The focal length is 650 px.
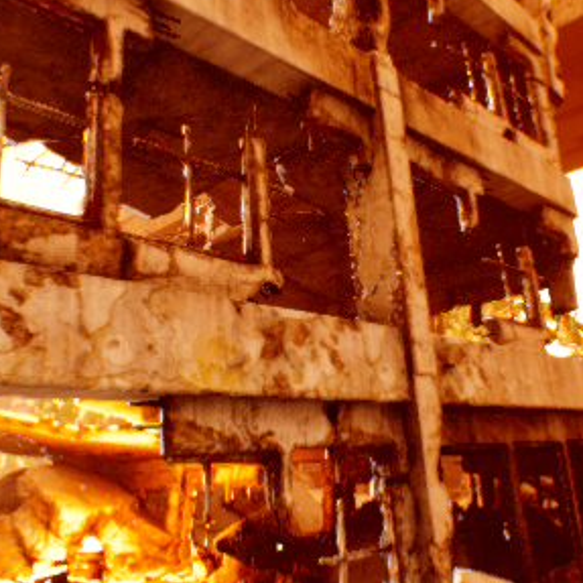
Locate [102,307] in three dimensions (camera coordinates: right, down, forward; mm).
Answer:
(-1153, 89, 3941)

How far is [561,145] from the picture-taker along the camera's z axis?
29305 mm

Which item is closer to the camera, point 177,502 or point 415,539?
point 415,539

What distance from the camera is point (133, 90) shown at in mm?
6277

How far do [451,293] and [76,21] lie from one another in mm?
9377

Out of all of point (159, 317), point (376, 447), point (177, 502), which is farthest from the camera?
point (177, 502)

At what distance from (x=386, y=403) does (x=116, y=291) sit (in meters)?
2.86

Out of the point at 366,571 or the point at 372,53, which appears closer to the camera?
the point at 372,53

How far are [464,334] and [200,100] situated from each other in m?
26.0

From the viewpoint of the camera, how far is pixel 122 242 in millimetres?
4298

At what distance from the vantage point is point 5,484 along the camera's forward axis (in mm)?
17909

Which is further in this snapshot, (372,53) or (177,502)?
(177,502)

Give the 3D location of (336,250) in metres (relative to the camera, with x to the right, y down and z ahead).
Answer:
(0.80, -0.77, 11.84)

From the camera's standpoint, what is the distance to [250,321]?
4.79m

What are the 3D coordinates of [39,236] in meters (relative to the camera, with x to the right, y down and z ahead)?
(-1.52, -0.34, 3.88)

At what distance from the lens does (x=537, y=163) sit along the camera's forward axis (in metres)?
9.66

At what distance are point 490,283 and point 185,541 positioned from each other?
9.39 metres

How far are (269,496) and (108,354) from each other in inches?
66.7

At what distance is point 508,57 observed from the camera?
10404 mm

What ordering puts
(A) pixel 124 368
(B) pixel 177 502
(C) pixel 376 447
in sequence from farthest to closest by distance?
(B) pixel 177 502
(C) pixel 376 447
(A) pixel 124 368

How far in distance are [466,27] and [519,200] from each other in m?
3.18

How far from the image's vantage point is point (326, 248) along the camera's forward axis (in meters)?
11.8

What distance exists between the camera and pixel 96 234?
4164 mm
